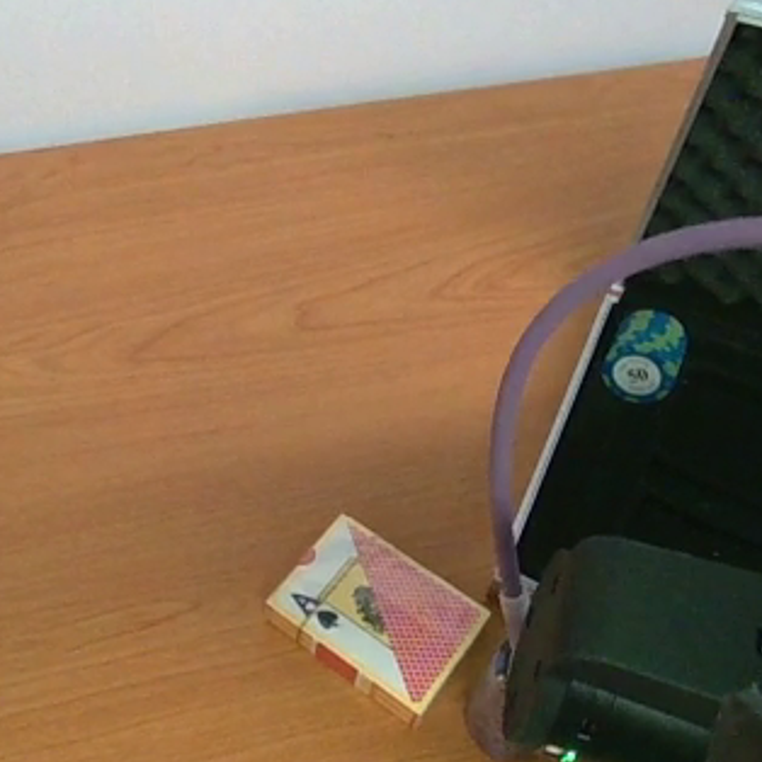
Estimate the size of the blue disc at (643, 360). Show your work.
True span ≈ 5.2 cm
Edge pixels: (626, 398), (665, 315)
Apparent span = √((665 − 626)² + (398 − 315)²) = 92 px
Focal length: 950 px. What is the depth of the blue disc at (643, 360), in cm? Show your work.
Distance from the camera = focal length × true span / apparent span = 950 × 5.2 / 92 = 53.7 cm
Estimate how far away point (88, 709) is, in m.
0.454
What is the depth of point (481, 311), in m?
0.600
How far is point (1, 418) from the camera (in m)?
0.552
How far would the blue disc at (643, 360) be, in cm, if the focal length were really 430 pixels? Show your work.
Distance from the camera = focal length × true span / apparent span = 430 × 5.2 / 92 = 24.3 cm
